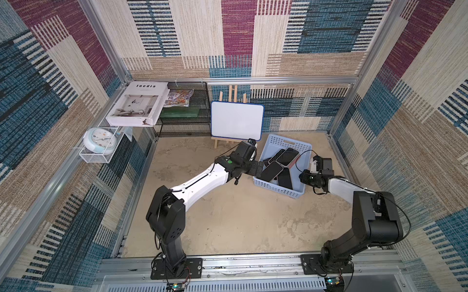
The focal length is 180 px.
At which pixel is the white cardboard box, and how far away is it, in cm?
(141, 103), 76.6 cm
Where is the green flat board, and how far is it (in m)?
(193, 111), 1.029 m
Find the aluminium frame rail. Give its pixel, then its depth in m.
(273, 273), 0.738 m
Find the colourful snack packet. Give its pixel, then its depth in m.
(180, 98), 0.858 m
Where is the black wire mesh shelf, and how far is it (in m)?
(193, 120), 1.170 m
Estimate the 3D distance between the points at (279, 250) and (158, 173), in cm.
73.7
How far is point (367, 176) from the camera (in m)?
0.948
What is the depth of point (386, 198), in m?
0.482
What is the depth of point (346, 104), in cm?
107.8
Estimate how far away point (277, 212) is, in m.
0.897
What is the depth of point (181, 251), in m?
0.628
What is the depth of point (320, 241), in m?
0.818
